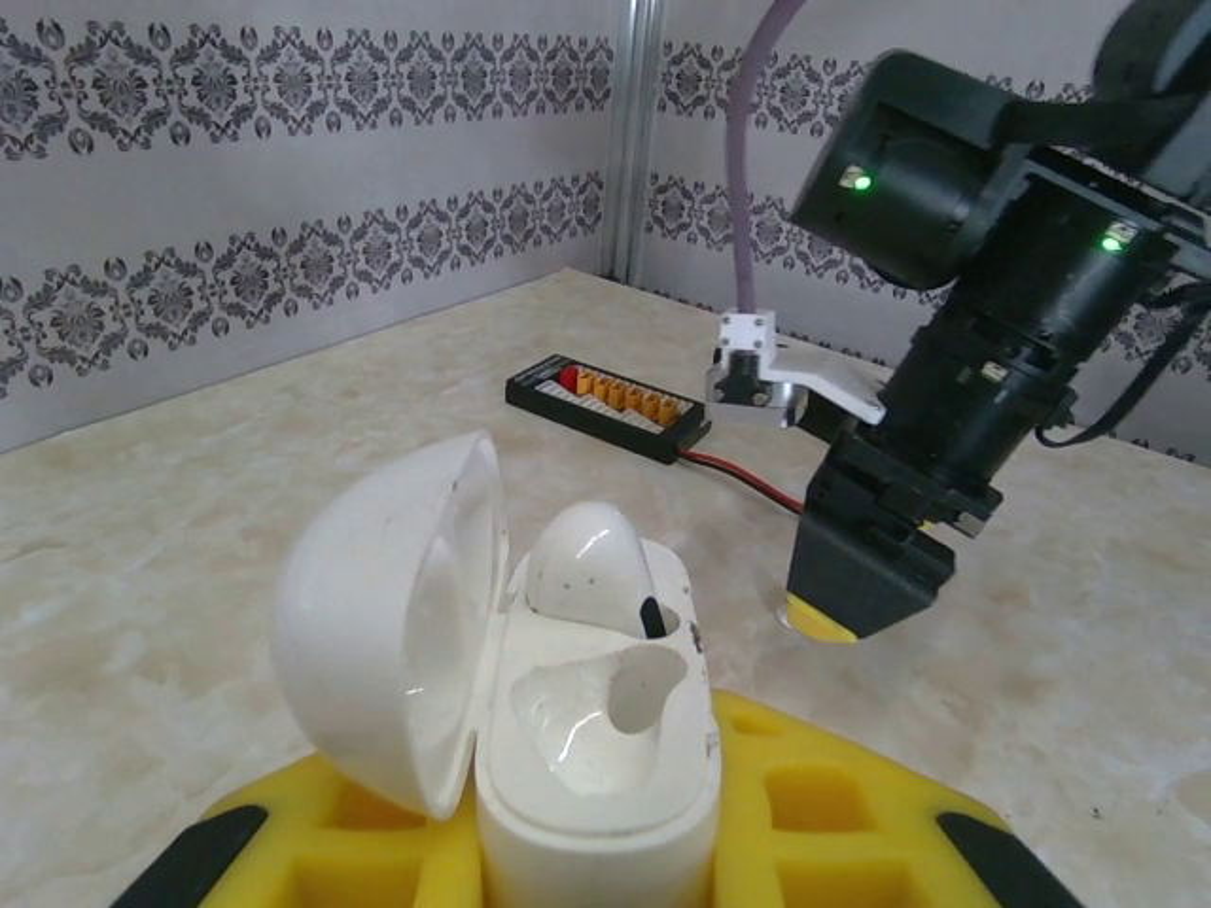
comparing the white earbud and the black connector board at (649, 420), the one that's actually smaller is the white earbud.
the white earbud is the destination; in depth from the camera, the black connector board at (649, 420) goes closer
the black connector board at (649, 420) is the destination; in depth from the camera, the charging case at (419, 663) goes farther
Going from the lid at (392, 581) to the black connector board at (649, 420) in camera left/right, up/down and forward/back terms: 55 mm to the right, 37 mm up and 464 mm forward.
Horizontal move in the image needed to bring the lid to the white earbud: right.
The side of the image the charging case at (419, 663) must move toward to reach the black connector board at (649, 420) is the right.
